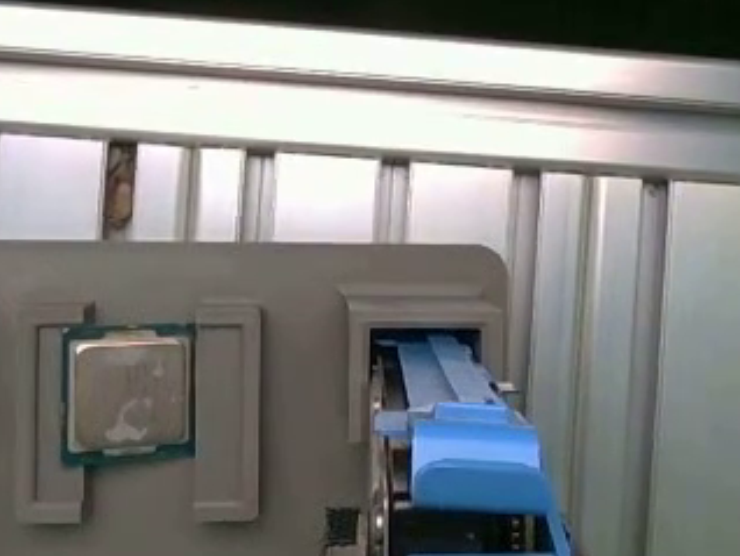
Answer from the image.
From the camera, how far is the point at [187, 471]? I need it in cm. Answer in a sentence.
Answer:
The depth of the point at [187, 471] is 26.6 cm.
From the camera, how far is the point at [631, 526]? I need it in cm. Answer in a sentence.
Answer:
The depth of the point at [631, 526] is 28.6 cm.
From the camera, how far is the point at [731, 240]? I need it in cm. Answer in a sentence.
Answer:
The depth of the point at [731, 240] is 28.1 cm.
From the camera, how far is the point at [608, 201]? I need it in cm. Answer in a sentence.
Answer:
The depth of the point at [608, 201] is 27.8 cm.
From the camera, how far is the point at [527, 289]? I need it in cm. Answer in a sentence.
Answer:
The depth of the point at [527, 289] is 27.9 cm.
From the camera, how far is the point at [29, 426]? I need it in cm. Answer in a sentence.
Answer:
The depth of the point at [29, 426] is 25.7 cm.
